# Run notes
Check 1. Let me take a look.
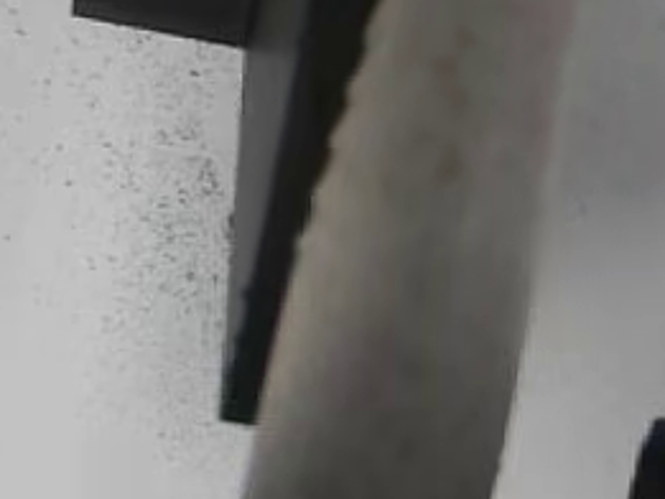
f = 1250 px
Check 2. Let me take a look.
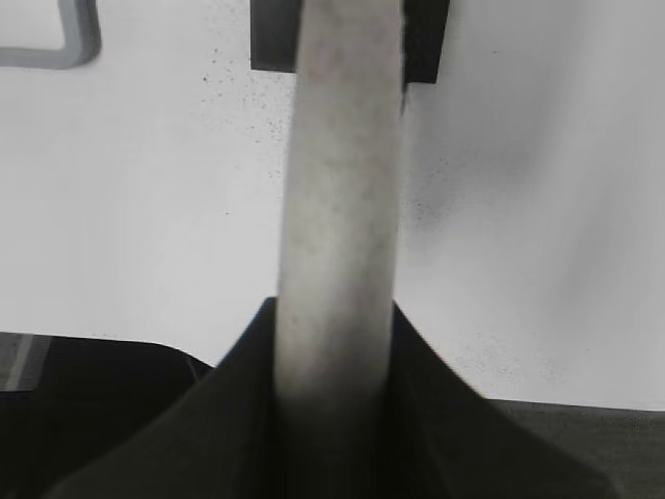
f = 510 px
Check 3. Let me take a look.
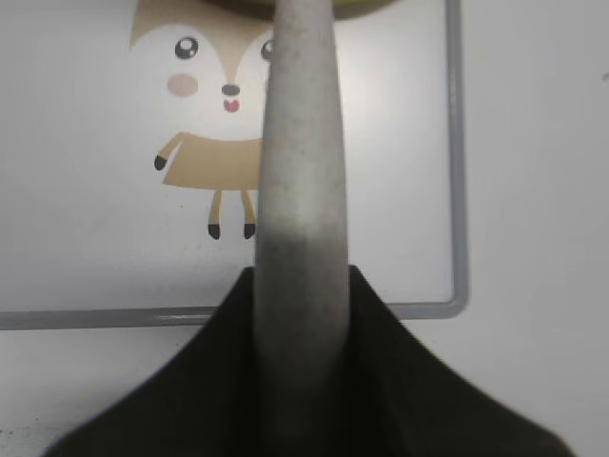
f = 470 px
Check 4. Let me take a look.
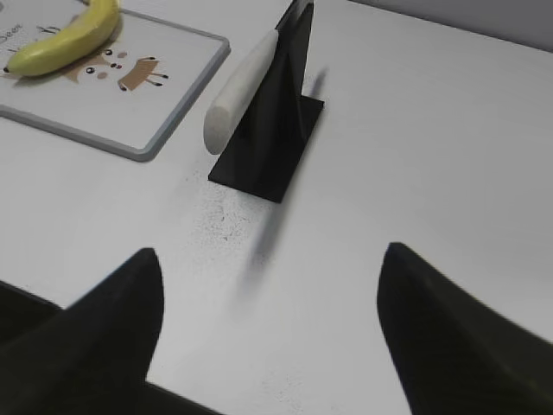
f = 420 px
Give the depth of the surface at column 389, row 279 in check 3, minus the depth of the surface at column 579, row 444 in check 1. -4.5 centimeters
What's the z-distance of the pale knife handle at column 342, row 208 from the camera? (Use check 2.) 8.6 centimeters
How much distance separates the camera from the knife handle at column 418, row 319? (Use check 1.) 8.3 centimeters
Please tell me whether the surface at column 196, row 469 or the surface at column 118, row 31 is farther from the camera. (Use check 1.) the surface at column 196, row 469
